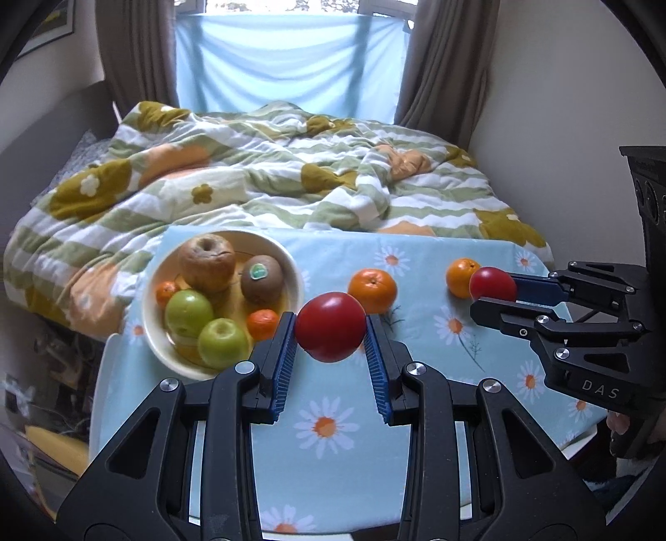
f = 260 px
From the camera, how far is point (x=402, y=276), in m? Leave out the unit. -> 0.35
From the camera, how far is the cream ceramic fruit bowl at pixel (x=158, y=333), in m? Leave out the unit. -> 0.24
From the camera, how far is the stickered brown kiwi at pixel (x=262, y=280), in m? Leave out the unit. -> 0.27
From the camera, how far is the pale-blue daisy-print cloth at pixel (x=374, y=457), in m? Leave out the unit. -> 0.19
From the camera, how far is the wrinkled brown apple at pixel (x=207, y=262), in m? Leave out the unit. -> 0.25
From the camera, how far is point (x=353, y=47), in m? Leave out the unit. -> 1.06
